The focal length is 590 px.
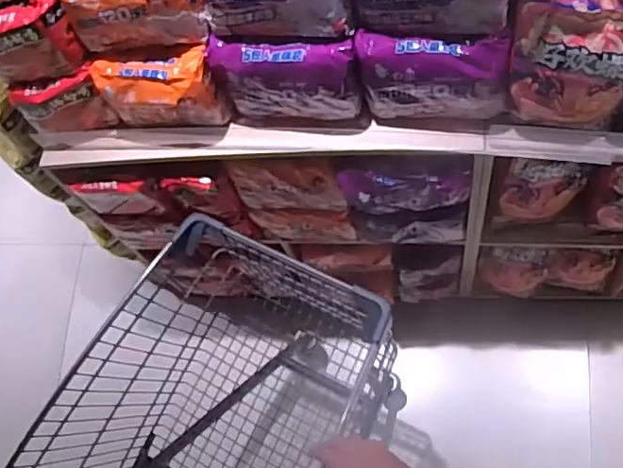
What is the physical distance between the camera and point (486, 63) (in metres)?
0.74

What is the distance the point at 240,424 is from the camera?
1.07 m

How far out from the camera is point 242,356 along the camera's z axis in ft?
3.67

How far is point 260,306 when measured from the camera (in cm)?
113.0

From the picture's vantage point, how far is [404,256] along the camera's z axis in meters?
1.27

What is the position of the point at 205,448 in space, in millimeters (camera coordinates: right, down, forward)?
(-218, 408, 1070)

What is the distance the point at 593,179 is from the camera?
1.00 metres

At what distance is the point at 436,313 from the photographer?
1.62m

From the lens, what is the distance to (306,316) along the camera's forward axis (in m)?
1.10

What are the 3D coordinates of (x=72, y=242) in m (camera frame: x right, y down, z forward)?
(-0.858, 0.024, 1.956)

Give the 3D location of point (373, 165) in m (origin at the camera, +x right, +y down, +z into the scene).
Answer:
(0.100, -0.112, 0.945)

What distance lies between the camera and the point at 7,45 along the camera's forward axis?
80.1 cm
